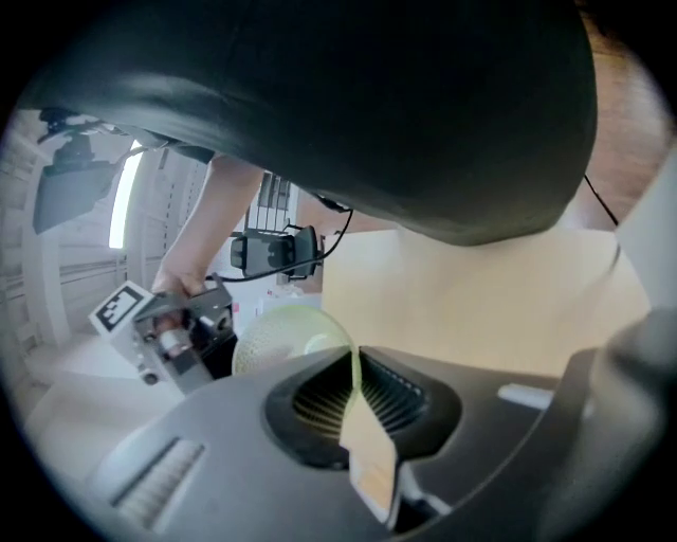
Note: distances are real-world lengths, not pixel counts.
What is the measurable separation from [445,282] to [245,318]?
1593mm

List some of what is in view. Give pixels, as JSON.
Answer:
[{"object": "pale mug", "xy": [282, 337]}]

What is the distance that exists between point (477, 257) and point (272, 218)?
319.3 centimetres

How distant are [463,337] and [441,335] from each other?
48 mm

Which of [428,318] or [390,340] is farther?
[390,340]

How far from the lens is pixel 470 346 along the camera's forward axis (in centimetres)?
25.0

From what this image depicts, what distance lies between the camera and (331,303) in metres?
0.623

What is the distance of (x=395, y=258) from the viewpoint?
399 mm

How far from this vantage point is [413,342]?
352mm

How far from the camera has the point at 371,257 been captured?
46.1 cm

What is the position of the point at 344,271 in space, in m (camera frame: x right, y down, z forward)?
(-0.003, 0.013, 0.560)

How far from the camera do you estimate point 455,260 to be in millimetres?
285

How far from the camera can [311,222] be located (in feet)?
8.579

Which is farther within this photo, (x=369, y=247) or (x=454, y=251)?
(x=369, y=247)

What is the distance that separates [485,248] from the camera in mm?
239

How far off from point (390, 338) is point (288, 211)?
3227mm

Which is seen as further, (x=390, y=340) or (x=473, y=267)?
(x=390, y=340)

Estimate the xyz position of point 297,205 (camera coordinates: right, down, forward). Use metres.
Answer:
(-0.983, -1.290, 3.103)
